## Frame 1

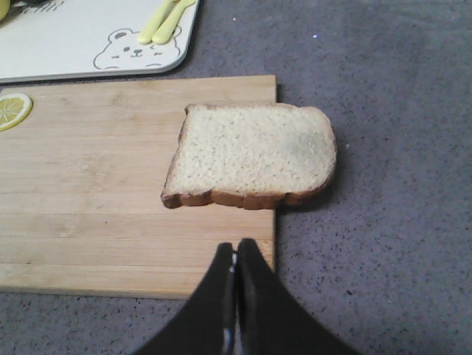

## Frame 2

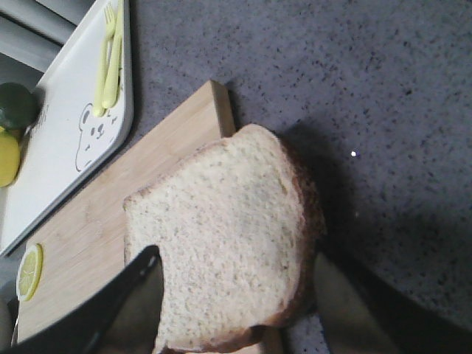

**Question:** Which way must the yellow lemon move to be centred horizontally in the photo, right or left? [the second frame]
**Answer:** right

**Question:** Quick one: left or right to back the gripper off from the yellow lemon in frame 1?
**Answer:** right

